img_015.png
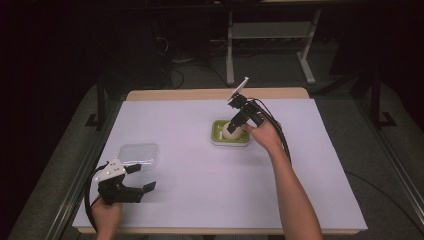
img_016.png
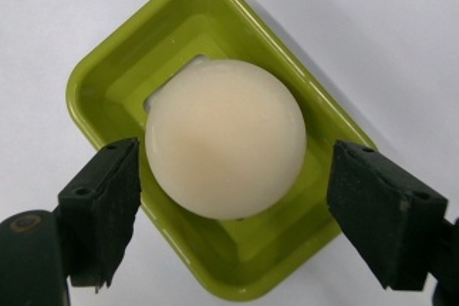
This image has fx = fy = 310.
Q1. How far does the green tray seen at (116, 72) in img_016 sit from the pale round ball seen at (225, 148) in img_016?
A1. 6.9 cm

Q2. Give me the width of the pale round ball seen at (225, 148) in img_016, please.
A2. 6.2 cm

